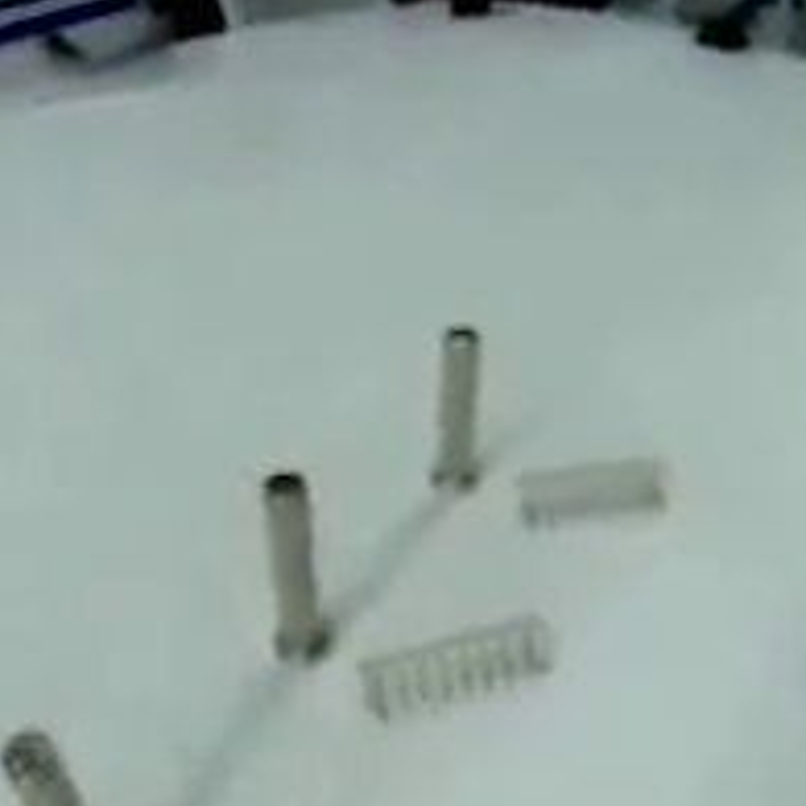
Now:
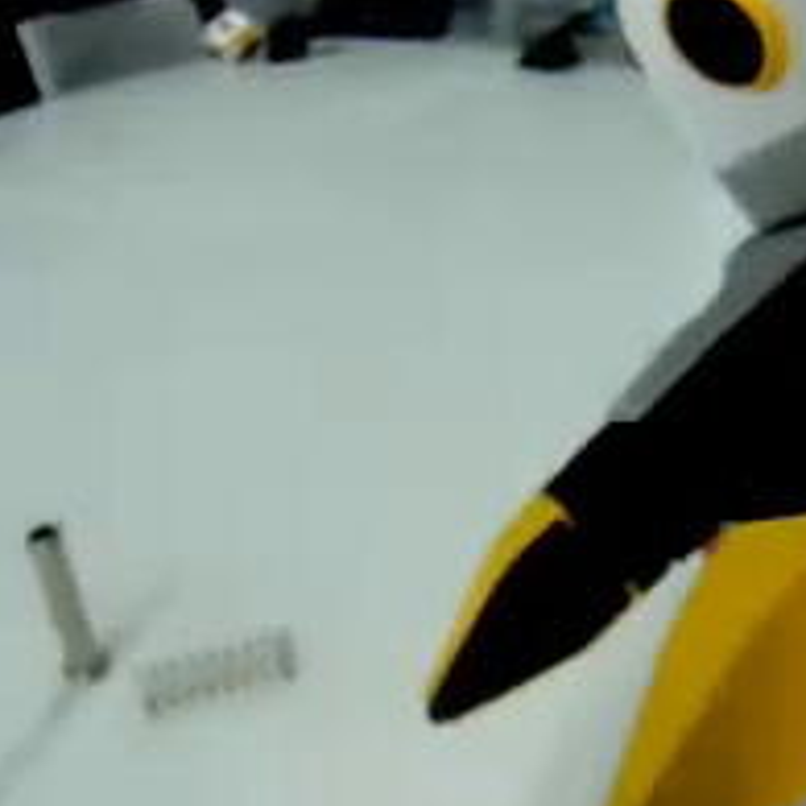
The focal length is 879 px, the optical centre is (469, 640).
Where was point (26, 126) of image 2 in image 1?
[226, 47]
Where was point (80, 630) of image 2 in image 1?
[463, 432]
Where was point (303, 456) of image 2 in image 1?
[619, 335]
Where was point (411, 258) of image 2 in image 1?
[663, 192]
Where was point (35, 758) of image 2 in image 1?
[415, 549]
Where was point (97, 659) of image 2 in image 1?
[468, 467]
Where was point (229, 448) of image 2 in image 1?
[547, 320]
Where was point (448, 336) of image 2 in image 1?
[719, 259]
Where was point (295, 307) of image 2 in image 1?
[570, 218]
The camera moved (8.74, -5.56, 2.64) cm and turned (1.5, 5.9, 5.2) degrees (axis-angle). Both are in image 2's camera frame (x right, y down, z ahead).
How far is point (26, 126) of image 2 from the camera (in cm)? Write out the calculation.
In image 1: (226, 47)
Lens distortion: too large to triangulate
Depth by eye ≈ 91.7 cm
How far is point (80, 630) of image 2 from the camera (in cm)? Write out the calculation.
In image 1: (463, 432)
Lens distortion: too large to triangulate
Depth by eye ≈ 25.9 cm
